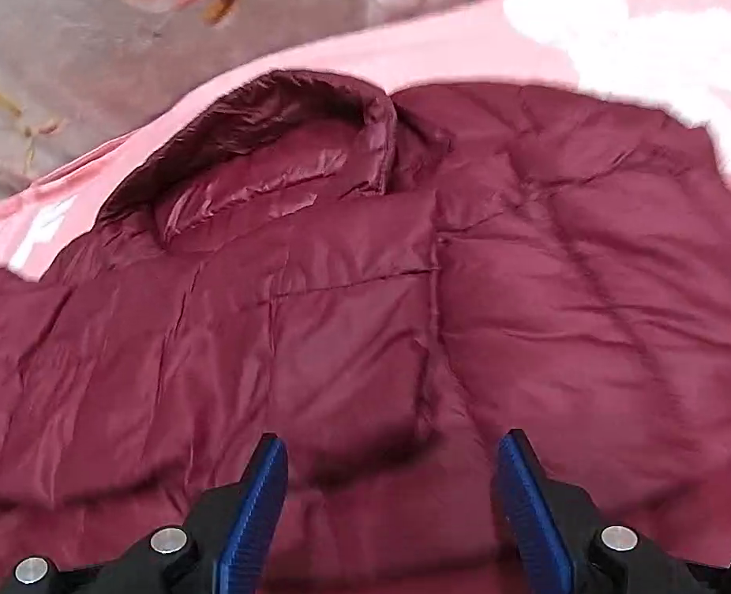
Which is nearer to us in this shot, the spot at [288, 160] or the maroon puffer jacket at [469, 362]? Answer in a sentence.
Weighing the spot at [288, 160] against the maroon puffer jacket at [469, 362] for camera distance, the nearer is the maroon puffer jacket at [469, 362].
